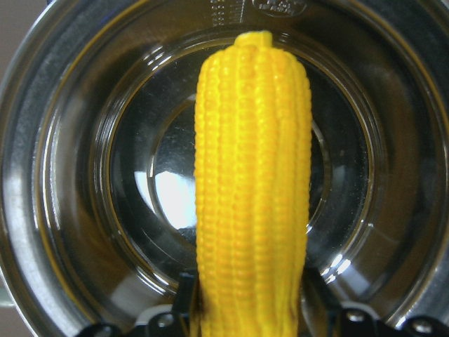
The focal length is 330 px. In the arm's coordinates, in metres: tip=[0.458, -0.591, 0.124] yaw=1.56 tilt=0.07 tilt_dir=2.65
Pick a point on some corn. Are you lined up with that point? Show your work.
Corn: pixel (253, 115)
Spot straight below the gripper: (250, 286)
Error right in the image ≈ 0.000 m
Error up in the image ≈ 0.081 m
Image right, in the arm's axes = (cos(yaw), sin(yaw)) = (cos(1.56), sin(1.56)) = (0.011, 1.000)
Image up, in the arm's axes = (-sin(yaw), cos(yaw)) = (-1.000, 0.011)
Move = error right × image right + error up × image up = 0.000 × (0.011, 1.000) + 0.081 × (-1.000, 0.011) = (-0.081, 0.001) m
Target = tip + move = (0.458, -0.591) + (-0.081, 0.001) = (0.377, -0.590) m
Length of the move = √((-0.081)² + 0.001²) = 0.081 m
Lined up (within 0.02 m)? 0.081 ≥ 0.02, so no
